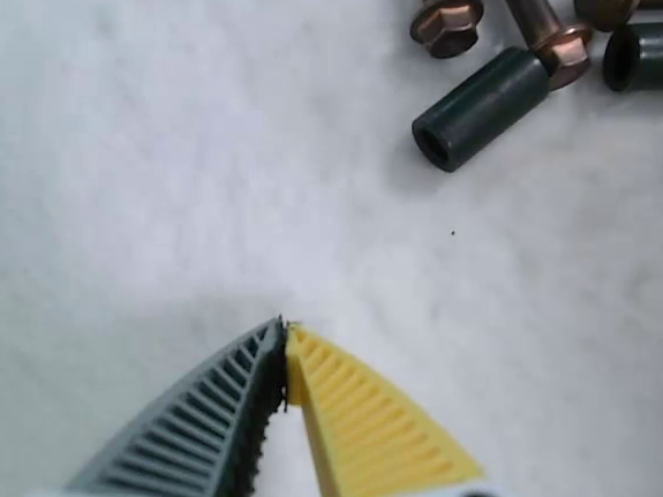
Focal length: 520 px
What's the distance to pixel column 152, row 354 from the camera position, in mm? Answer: That's 158mm.
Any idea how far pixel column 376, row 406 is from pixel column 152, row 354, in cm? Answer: Just about 8.4cm.
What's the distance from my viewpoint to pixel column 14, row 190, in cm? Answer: Looks like 17.3cm.
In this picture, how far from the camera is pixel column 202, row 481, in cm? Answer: Maybe 8.2cm.
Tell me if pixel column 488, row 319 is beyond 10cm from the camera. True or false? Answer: true
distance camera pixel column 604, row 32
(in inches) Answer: About 6.6in.
